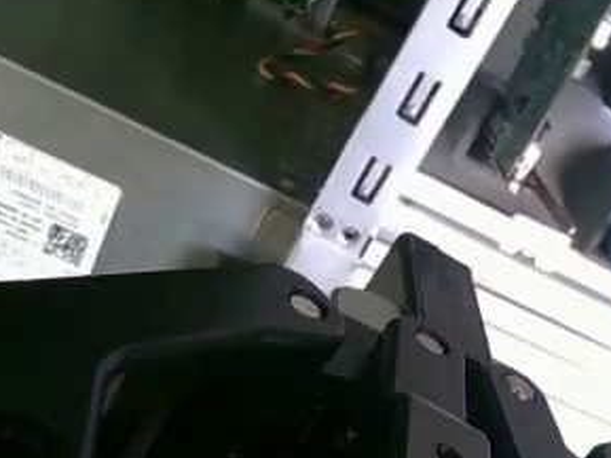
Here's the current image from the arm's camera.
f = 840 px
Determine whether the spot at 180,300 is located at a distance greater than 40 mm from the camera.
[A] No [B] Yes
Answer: [B]
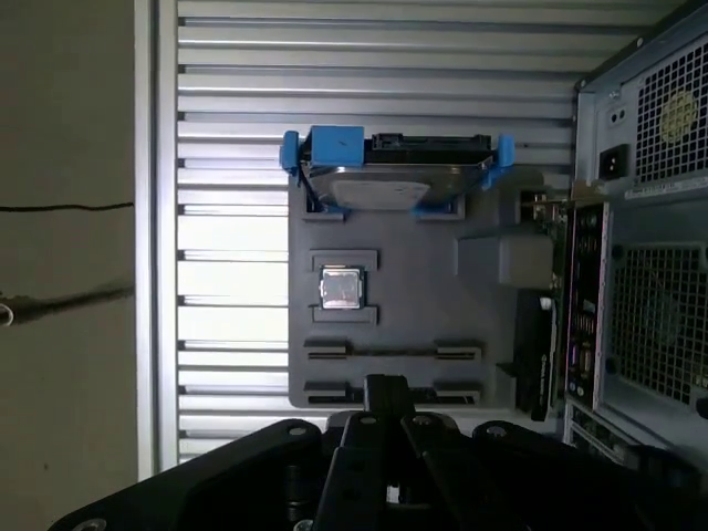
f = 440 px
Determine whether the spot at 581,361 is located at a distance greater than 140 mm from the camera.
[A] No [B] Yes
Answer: [B]
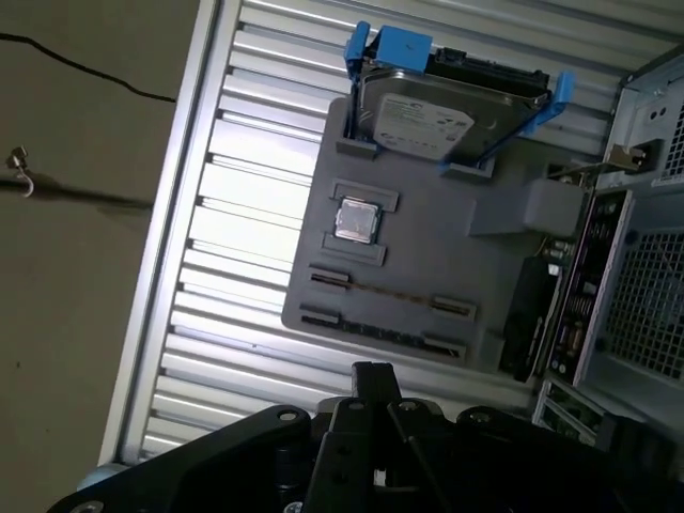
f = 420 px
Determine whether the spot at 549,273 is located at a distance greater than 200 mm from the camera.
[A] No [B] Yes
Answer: [B]
